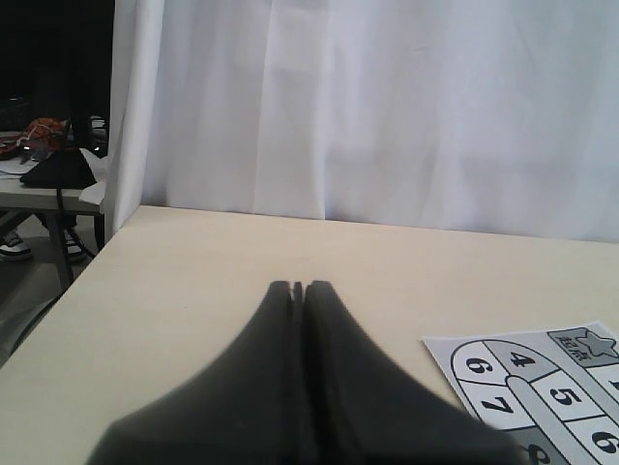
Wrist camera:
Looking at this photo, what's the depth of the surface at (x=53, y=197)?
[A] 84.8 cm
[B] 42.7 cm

A

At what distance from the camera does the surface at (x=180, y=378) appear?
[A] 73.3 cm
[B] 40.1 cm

B

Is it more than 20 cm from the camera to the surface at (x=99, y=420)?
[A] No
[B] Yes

B

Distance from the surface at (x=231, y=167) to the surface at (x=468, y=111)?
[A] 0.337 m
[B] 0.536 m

A

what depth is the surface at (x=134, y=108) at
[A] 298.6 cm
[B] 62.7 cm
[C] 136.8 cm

B

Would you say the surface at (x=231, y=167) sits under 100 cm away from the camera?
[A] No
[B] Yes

B

